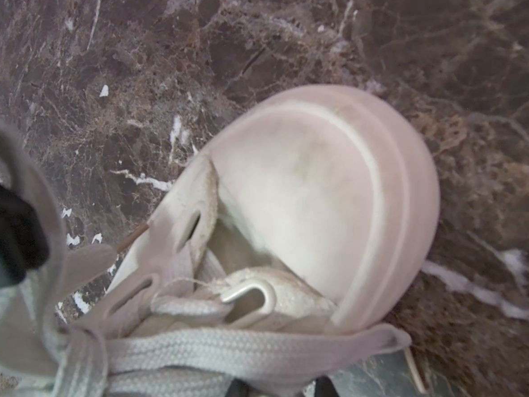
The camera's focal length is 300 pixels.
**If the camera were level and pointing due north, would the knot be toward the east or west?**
west

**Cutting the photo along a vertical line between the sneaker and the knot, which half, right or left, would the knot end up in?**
left

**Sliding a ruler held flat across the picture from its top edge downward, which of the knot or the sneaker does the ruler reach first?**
the sneaker

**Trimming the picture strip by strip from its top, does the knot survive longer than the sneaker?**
yes

